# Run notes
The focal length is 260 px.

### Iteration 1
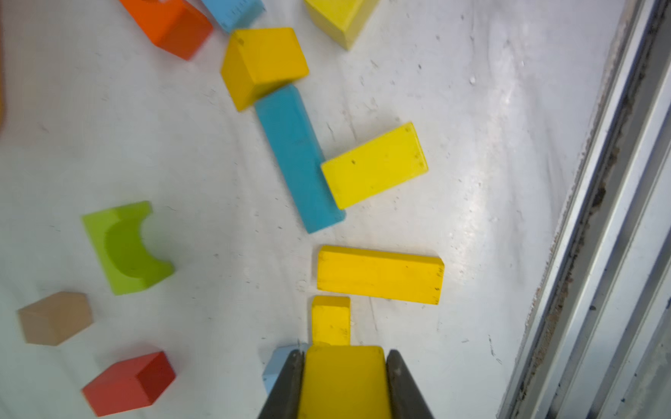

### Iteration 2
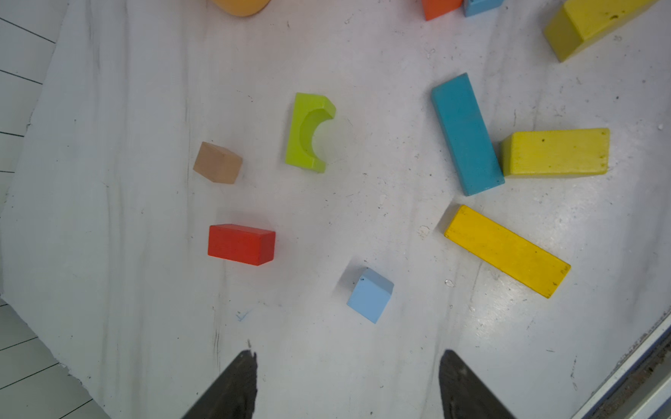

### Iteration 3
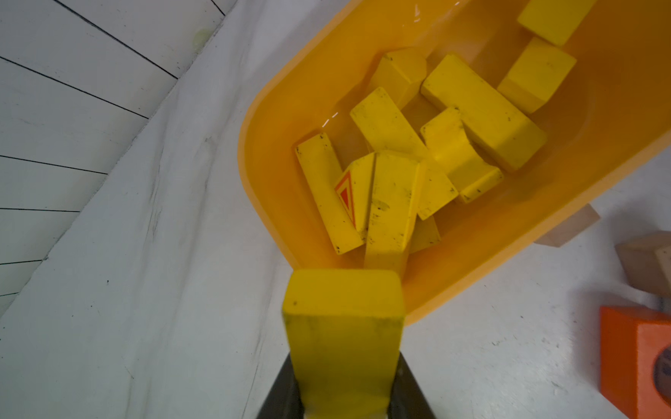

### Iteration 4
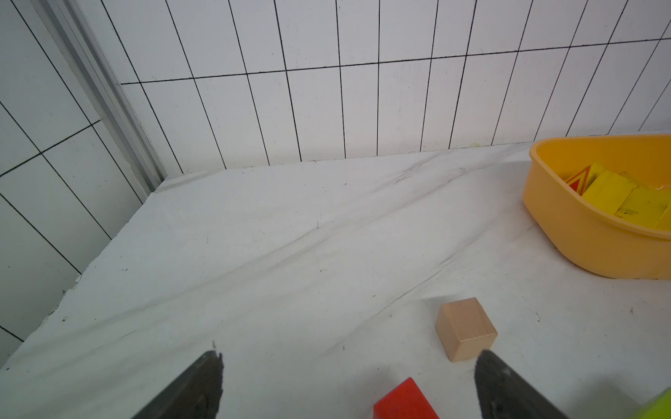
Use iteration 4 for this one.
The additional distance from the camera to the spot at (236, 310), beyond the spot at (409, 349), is 37mm.
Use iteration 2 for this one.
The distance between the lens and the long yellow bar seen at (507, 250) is 201mm.
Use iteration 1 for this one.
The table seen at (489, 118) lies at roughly 166mm from the camera.
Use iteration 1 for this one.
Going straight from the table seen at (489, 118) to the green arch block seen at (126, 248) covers 275mm.
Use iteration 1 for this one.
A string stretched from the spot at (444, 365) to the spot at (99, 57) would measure 340mm.
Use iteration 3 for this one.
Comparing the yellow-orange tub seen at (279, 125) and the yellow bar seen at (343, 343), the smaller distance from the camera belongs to the yellow bar.
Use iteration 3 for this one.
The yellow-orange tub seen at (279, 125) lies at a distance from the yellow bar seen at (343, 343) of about 160mm.
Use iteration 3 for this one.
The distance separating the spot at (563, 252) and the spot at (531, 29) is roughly 142mm.
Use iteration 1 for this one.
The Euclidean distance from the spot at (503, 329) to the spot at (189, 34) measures 295mm.
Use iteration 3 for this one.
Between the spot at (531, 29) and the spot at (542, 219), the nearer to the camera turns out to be the spot at (542, 219).
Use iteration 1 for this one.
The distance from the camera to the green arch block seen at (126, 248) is 198mm.
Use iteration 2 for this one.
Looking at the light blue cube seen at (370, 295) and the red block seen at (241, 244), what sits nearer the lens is the light blue cube.
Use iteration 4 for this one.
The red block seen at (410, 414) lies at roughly 140mm from the camera.
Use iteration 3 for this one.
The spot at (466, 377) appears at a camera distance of 194mm.
